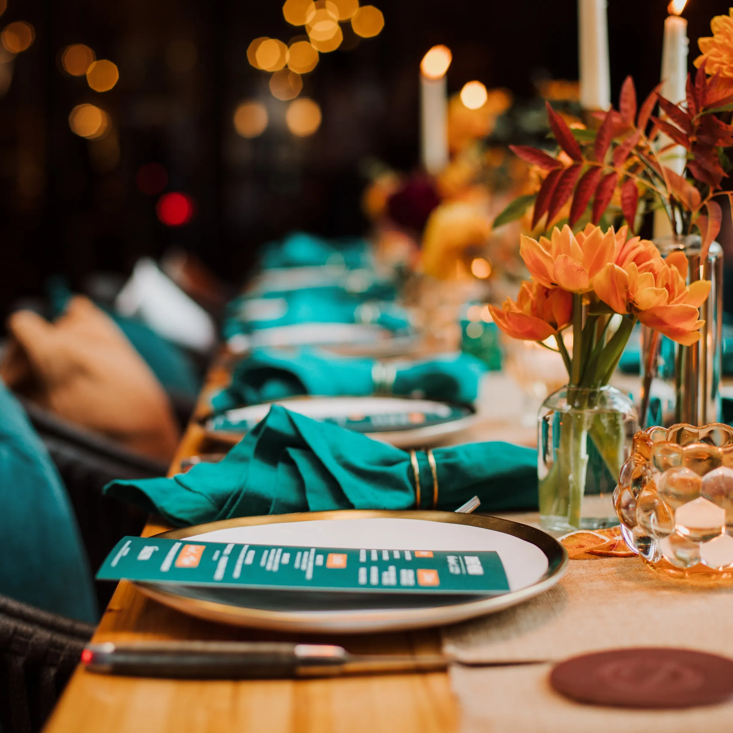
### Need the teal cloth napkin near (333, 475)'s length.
310 millimetres

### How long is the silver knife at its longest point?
247 millimetres

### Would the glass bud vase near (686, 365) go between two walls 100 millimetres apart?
yep

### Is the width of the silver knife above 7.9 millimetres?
yep

